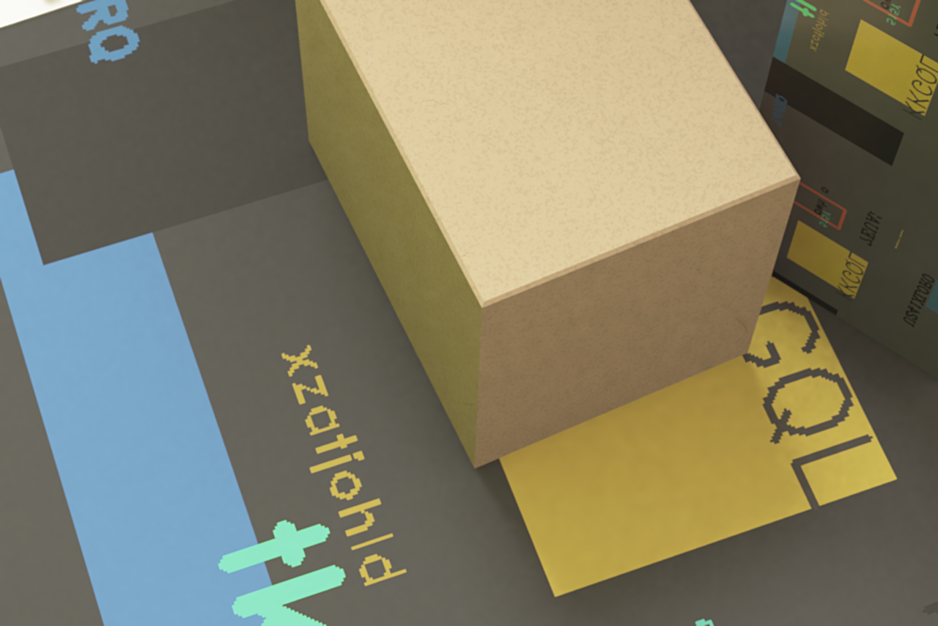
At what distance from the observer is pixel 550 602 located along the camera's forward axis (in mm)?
481

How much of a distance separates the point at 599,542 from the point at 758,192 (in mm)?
100

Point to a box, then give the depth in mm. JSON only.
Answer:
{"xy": [547, 196], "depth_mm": 434}

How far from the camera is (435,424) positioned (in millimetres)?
502

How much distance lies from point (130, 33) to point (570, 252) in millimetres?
178

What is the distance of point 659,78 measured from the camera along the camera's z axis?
44.8 centimetres

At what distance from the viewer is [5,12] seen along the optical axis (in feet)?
1.82

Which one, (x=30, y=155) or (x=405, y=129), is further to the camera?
(x=30, y=155)

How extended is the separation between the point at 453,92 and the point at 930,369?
14.4 centimetres

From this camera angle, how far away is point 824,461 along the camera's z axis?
49.9 centimetres

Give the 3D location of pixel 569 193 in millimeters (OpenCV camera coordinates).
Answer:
(21, -25, 435)

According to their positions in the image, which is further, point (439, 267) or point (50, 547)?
point (50, 547)

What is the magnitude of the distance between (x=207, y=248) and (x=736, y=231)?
14.5 centimetres

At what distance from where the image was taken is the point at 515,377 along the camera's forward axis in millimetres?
461

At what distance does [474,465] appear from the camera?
19.46 inches

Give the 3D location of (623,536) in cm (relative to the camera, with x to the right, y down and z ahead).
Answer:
(3.6, 5.2, 48.9)

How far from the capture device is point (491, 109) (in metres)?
0.44

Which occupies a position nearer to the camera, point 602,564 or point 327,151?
point 602,564
